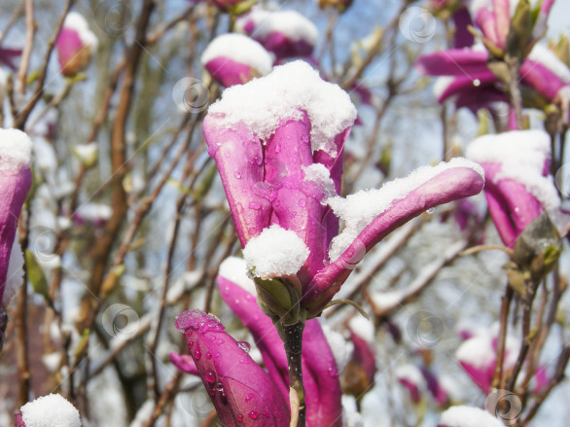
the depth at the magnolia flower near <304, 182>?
about 31.6 cm
